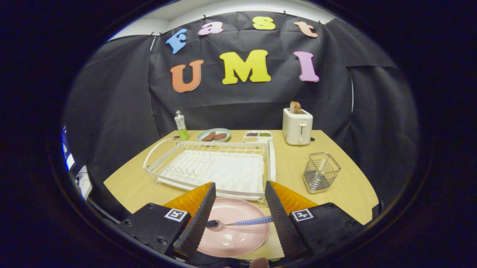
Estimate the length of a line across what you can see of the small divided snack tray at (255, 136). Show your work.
Real span ≈ 16.4 cm
Edges: (243, 136), (272, 136)
Span in the image = 272 − 243 = 29 px
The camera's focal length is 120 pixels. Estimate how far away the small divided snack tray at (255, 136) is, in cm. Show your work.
Distance from the camera = focal length × real span / span in the image = 120 × 16.4 / 29 = 67.9 cm
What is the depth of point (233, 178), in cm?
36.5
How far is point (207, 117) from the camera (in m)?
0.888
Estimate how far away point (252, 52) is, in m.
0.651
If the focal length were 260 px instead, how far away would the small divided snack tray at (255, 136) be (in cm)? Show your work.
Distance from the camera = focal length × real span / span in the image = 260 × 16.4 / 29 = 147.0 cm
